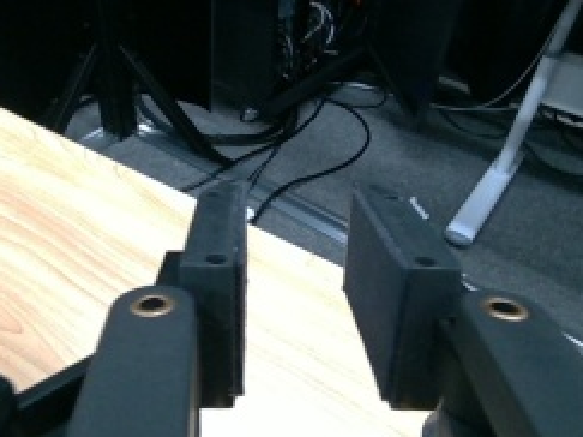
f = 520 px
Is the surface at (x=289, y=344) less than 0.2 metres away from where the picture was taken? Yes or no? No
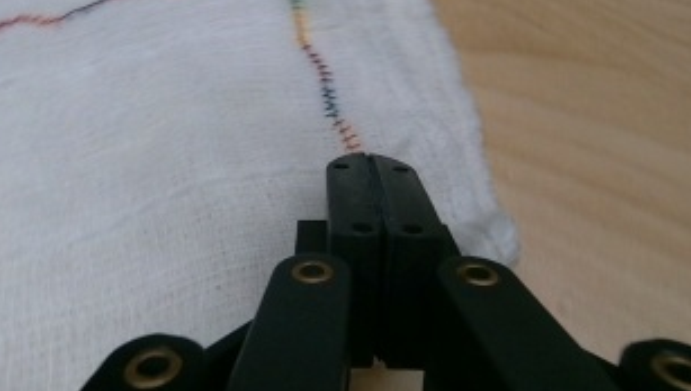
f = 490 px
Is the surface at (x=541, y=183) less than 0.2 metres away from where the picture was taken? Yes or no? Yes
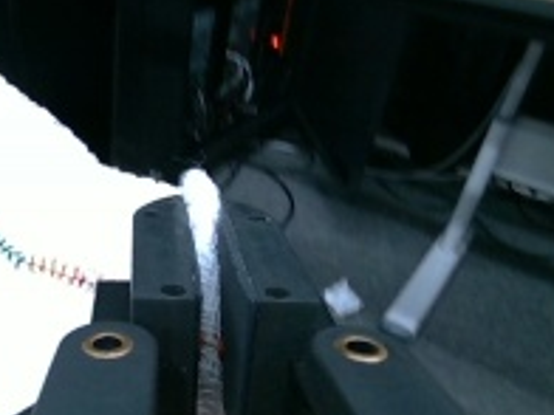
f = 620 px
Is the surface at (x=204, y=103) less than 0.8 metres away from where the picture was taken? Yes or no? No
